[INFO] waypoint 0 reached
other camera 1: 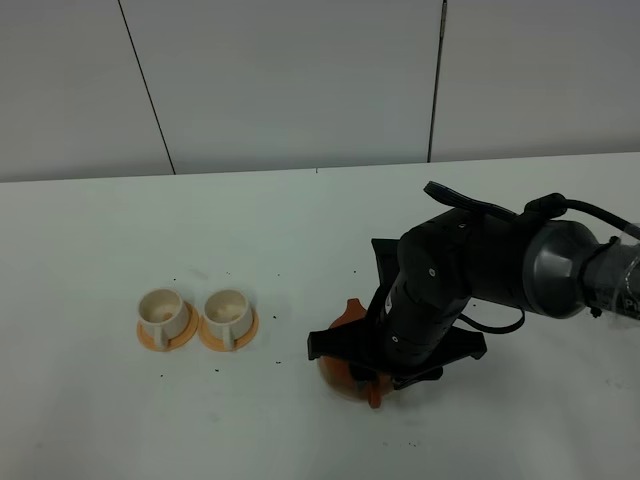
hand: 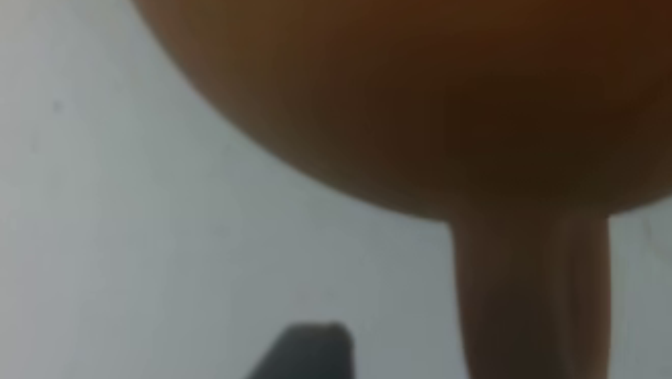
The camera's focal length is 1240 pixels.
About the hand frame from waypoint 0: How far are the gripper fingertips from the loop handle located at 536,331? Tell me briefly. Estimated at 0.007 m.
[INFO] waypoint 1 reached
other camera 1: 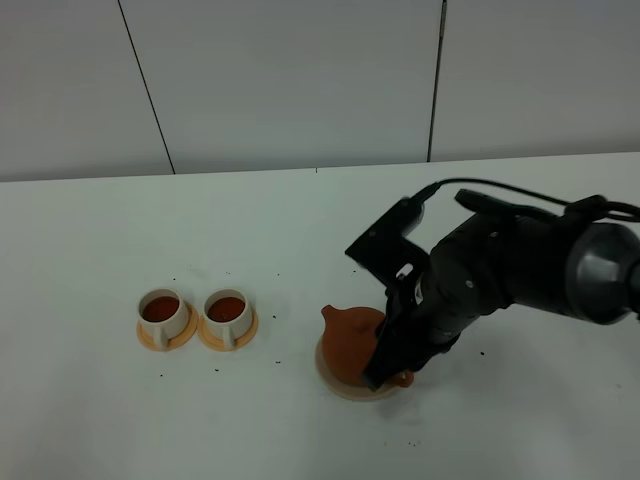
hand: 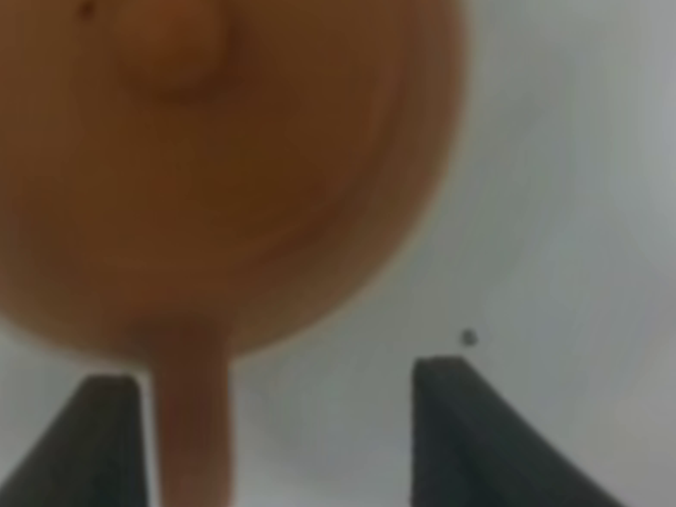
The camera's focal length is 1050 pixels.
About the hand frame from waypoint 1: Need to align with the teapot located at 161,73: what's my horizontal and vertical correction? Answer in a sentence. Slide 0.013 m left and 0.015 m up.
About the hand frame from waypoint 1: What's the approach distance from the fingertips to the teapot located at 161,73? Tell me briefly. 0.077 m along the approach axis.
